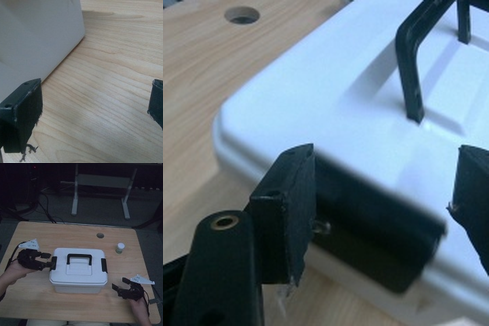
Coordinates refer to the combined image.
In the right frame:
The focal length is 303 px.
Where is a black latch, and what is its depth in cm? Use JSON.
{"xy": [369, 236], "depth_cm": 12.8}
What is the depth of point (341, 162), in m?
0.144
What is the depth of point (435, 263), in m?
0.126
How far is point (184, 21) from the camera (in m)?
0.411
